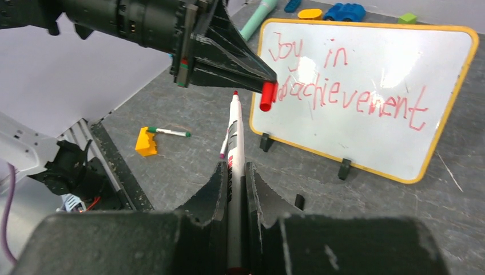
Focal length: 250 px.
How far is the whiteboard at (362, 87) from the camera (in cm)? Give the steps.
Real size ~ 21.0 cm
Endpoints: (353, 165), (371, 23)
Apparent size = sqrt((371 - 353)**2 + (165 - 23)**2) = 143 px
Depth = focal length * real size / apparent size = 250 * 21.0 / 143 = 36.7 cm
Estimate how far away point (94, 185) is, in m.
0.529
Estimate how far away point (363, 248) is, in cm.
3.1
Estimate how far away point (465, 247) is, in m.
0.313
